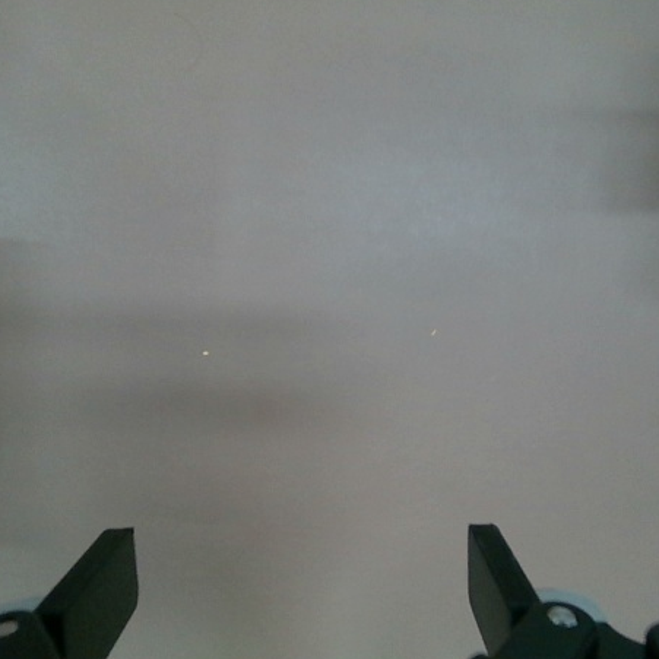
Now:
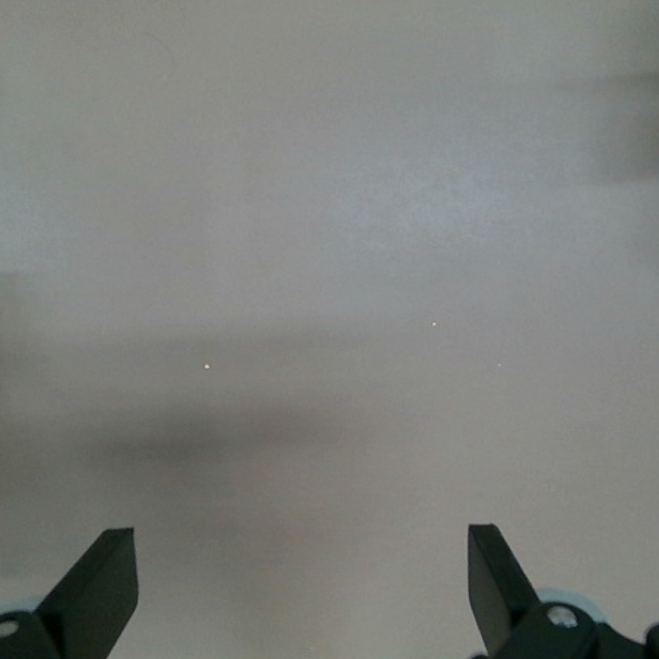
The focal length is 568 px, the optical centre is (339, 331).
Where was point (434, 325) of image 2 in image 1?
[434, 333]
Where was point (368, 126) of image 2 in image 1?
[389, 132]
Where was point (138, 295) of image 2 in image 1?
[143, 276]
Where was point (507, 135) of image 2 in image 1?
[523, 155]
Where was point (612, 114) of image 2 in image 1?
[625, 146]
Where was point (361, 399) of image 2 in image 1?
[355, 399]
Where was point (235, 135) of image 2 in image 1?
[257, 126]
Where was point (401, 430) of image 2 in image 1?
[391, 432]
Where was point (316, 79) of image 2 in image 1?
[342, 80]
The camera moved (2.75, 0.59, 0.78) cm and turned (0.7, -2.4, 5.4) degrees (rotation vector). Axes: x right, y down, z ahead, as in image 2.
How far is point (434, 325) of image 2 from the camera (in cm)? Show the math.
Match in image 1: (434, 333)
Lens distortion: small
Without the rotation = (434, 333) rotated by (-0.7, 2.4, -5.4) degrees = (459, 330)
Parallax in x = 459 - 434 = 25 px
Pixels from centre = 459 - 339 = 120 px
Depth = (focal length * move right - pixels from centre * move ahead) / parallax = (568 * 2.75 - 120 * 0.78) / 25 = (1562 - 93.6) / 25 = 1468.4 / 25 = 58.7 cm
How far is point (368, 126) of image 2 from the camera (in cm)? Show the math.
Match in image 1: (389, 132)
Lens distortion: small
Without the rotation = (389, 132) rotated by (-0.7, 2.4, -5.4) degrees = (394, 134)
Parallax in x = 394 - 368 = 26 px
Pixels from centre = 394 - 339 = 55 px
Depth = (focal length * move right - pixels from centre * move ahead) / parallax = (568 * 2.75 - 55 * 0.78) / 26 = (1562 - 42.9) / 26 = 1519.1 / 26 = 58.4 cm
